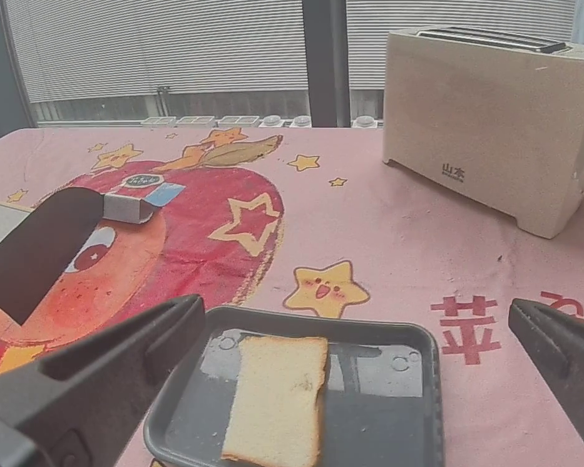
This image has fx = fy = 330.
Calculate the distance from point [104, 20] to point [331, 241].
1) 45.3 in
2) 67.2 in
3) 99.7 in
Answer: 1) 45.3 in
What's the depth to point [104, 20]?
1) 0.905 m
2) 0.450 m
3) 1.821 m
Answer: 1) 0.905 m
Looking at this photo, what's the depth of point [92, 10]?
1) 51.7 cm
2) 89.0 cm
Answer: 2) 89.0 cm
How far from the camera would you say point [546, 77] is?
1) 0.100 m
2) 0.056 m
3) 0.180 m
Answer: 3) 0.180 m
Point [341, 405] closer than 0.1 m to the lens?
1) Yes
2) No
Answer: 2) No
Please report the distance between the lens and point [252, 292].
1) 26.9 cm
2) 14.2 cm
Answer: 1) 26.9 cm
